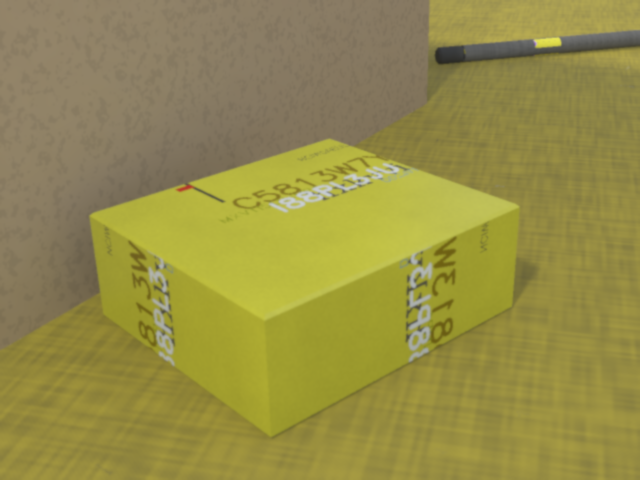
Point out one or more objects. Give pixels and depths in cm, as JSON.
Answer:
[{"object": "box", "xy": [304, 275], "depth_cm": 19.8}]

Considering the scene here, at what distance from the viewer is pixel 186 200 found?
0.237m

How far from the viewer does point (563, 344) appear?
0.227 meters

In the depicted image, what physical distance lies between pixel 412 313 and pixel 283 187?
2.09 inches

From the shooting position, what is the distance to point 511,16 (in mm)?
570

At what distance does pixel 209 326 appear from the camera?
201 mm

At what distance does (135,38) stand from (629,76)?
28.0 cm

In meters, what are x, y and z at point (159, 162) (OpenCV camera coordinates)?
(-0.047, -0.023, 0.266)

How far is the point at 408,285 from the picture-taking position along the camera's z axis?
211 mm

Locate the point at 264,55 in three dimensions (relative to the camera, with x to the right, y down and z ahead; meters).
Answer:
(-0.018, -0.060, 0.299)

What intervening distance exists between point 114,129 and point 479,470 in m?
0.132

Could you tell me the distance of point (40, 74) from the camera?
0.223m

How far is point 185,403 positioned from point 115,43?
0.098 m

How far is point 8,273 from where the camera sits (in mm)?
228

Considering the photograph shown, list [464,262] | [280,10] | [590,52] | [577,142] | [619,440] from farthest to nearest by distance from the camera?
[590,52], [577,142], [280,10], [464,262], [619,440]

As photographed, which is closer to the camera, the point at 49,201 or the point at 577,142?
the point at 49,201

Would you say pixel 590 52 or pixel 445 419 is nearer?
pixel 445 419

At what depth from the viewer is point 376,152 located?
35.5 centimetres
